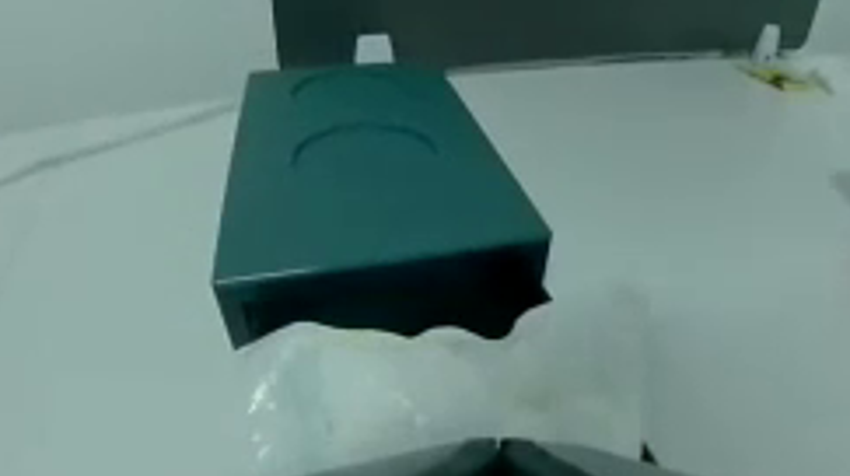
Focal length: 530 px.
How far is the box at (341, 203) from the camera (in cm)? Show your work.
Actual span: about 15.0 cm
Edges: (225, 208), (526, 196)
Span in the image = sqrt((526 - 225)^2 + (208 - 196)^2) = 301 px
Depth = focal length * actual span / span in the image = 530 * 15.0 / 301 = 26.4 cm
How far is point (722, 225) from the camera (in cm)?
38.3
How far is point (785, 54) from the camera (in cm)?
82.4
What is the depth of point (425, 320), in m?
0.248
